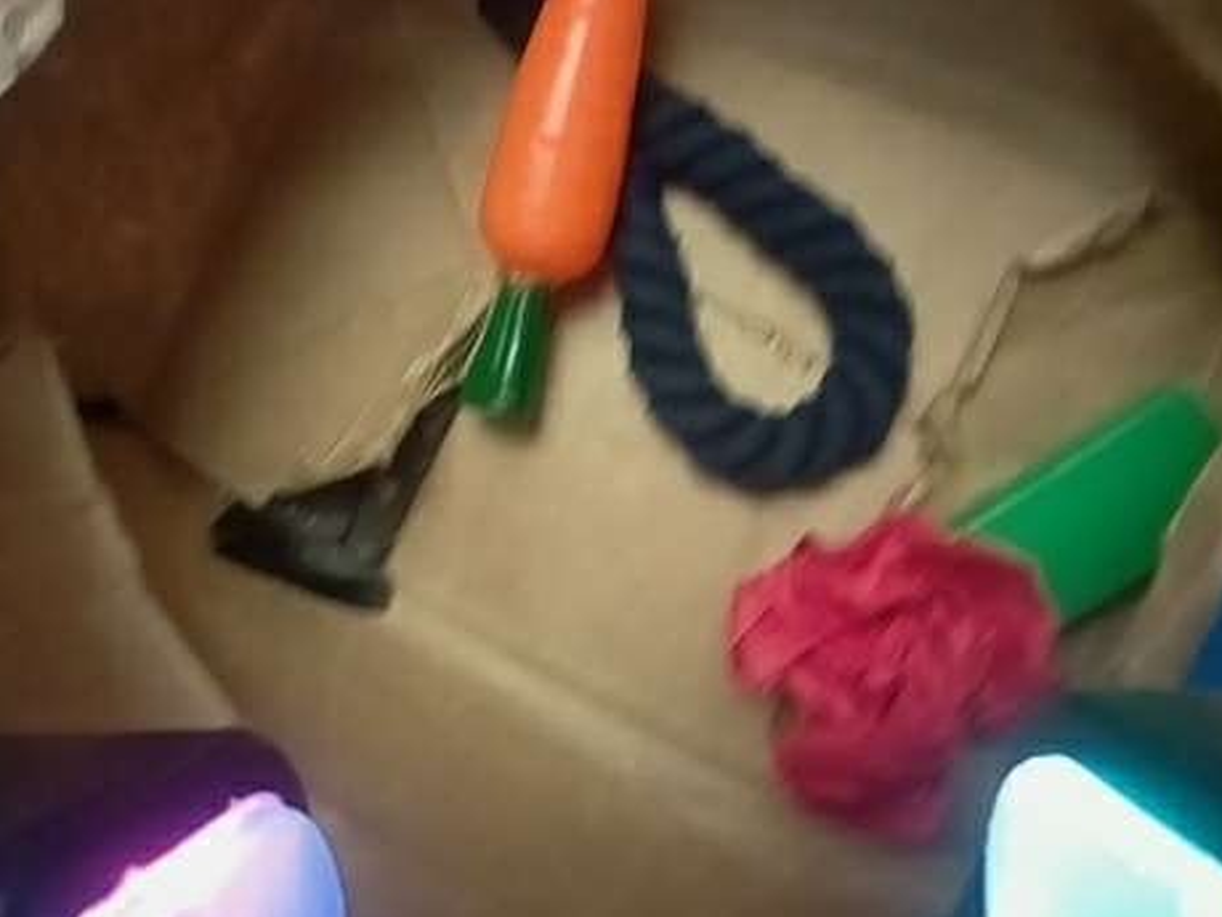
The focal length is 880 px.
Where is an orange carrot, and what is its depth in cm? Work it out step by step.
Pixel: (569, 91)
Edges: (506, 107), (630, 138)
Size in pixels = sqrt((630 - 506)**2 + (138 - 107)**2) = 128 px
Real size ~ 2.8 cm
Distance = focal length * real size / size in pixels = 880 * 2.8 / 128 = 19.2 cm
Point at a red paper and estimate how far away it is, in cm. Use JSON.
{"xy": [896, 663], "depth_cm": 15.6}
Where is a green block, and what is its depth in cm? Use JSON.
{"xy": [1101, 503], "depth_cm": 17.8}
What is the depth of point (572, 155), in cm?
18.7
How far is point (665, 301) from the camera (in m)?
0.197
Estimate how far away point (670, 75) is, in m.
0.213
